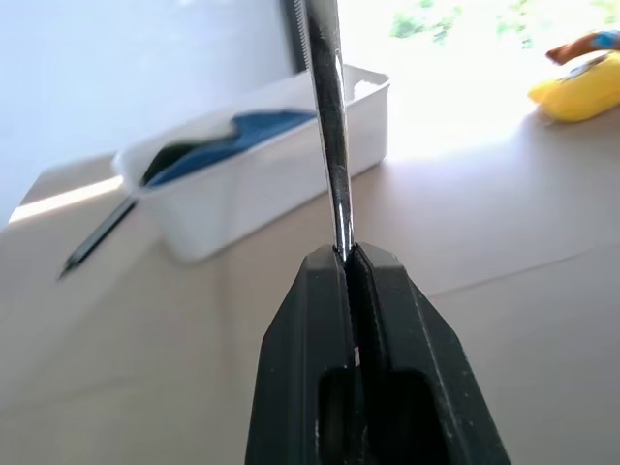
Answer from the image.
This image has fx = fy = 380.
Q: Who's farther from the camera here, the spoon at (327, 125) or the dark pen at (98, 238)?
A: The dark pen.
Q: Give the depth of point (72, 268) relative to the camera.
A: Approximately 39.8 cm.
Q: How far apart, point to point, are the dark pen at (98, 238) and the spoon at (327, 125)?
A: Approximately 42.8 cm.
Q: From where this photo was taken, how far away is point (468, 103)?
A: Approximately 51.8 cm.
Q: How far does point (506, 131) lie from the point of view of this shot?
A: Approximately 43.9 cm.
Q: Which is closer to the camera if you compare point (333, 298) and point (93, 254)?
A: Point (333, 298).
